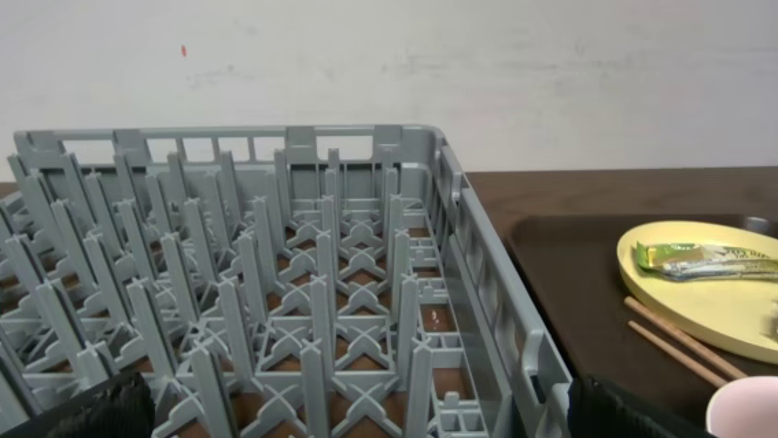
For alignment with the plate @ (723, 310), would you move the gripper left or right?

Right.

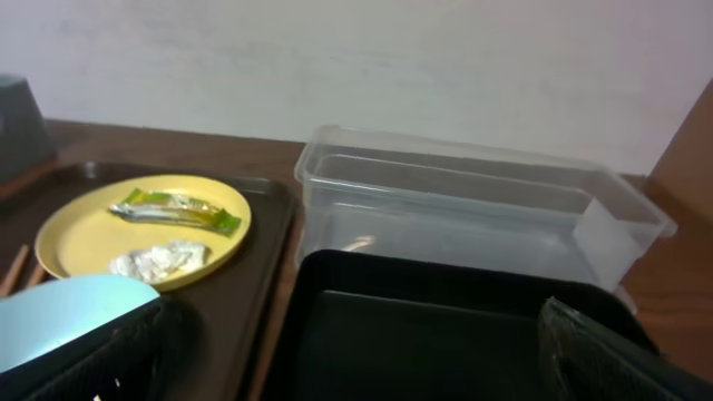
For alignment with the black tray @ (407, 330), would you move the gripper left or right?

Right.

